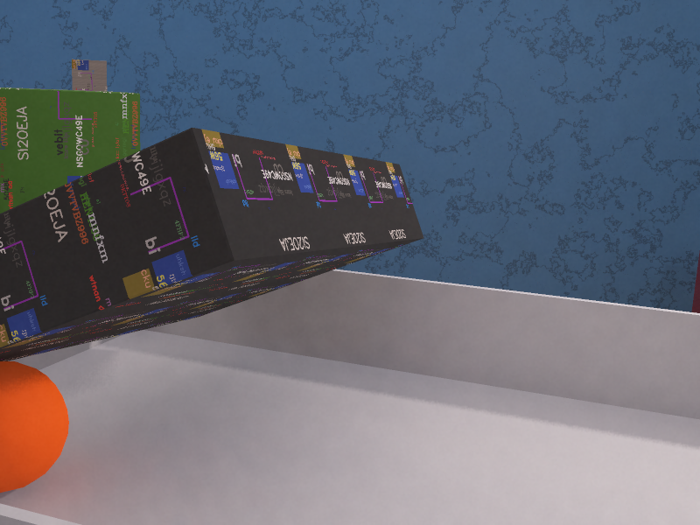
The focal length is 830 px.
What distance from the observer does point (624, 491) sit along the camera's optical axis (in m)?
0.451

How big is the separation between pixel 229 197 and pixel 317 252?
8.4 centimetres

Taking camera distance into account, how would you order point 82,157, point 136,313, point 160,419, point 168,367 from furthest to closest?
1. point 82,157
2. point 168,367
3. point 160,419
4. point 136,313

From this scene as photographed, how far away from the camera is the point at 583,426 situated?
539 mm

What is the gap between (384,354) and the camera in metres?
0.633

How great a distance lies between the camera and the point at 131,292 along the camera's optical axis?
1.102 feet

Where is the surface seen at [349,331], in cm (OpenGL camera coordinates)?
(0.0, -5.3, -64.0)

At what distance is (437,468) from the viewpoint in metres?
0.468

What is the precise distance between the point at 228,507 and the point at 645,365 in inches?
12.17

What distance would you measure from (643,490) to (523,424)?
0.325ft

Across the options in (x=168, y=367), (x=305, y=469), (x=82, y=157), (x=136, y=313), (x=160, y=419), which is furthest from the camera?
(x=82, y=157)

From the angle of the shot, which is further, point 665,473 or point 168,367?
point 168,367

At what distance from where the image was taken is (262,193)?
362 millimetres

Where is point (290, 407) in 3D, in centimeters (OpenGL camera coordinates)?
(-4.0, -9.6, -54.9)

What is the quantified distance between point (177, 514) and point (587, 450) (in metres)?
0.249

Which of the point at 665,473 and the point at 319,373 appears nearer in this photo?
the point at 665,473

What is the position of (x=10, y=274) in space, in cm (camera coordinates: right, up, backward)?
(-14.7, -0.5, -35.7)

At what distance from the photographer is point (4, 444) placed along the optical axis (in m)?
0.391

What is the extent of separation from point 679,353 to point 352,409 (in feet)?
0.735

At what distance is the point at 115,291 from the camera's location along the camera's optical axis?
33.9 centimetres

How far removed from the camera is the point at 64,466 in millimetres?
450

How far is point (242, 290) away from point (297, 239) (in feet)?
0.457
